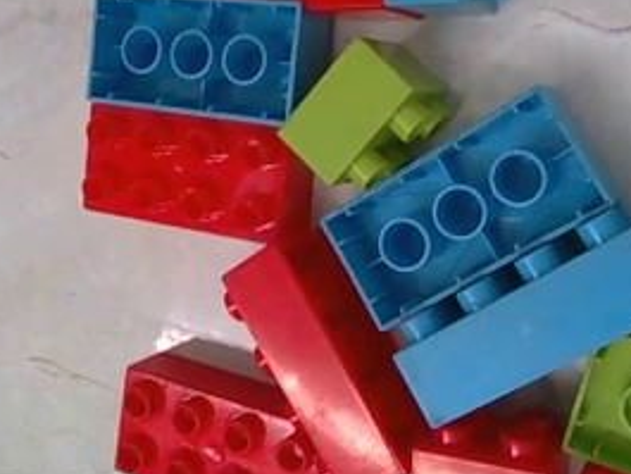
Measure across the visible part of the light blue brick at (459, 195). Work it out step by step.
True size: about 3.2 cm
Endpoints: (433, 151), (502, 265)
Apparent size = sqrt((502 - 433)^2 + (265 - 151)^2) = 133 px
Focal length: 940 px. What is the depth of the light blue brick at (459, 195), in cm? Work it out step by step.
Depth = focal length * true size / apparent size = 940 * 3.2 / 133 = 22.6 cm
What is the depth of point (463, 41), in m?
0.241
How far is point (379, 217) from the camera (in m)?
0.237
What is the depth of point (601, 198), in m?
0.211
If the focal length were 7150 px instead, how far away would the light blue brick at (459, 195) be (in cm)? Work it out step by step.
Depth = focal length * true size / apparent size = 7150 * 3.2 / 133 = 172.0 cm
